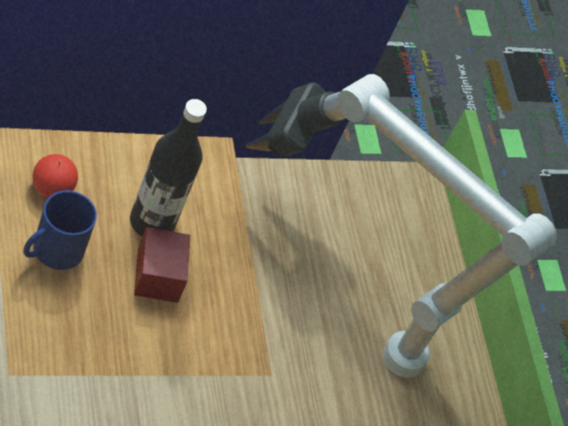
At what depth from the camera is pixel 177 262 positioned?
2.81m

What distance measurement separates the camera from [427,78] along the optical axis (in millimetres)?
4130

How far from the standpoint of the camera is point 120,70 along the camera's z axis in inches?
133.26

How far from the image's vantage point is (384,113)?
8.774 ft

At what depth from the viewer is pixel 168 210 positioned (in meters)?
2.84

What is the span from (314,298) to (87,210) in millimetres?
398

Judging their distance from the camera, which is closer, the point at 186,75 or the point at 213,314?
the point at 213,314

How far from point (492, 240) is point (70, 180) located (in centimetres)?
68.7

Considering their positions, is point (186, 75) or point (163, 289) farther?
point (186, 75)

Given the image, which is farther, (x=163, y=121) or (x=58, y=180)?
(x=163, y=121)

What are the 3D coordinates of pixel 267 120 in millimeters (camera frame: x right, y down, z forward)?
(-26, -149, 2918)

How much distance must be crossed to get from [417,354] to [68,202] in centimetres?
59.4

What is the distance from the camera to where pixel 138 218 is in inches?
113.42

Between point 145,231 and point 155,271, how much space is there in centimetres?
7.9

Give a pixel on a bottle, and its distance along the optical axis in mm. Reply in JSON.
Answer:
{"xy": [169, 174], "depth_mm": 2765}

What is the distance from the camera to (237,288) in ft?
9.51

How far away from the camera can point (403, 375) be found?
2882 millimetres

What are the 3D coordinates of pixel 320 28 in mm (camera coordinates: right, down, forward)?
(68, -342, 3382)
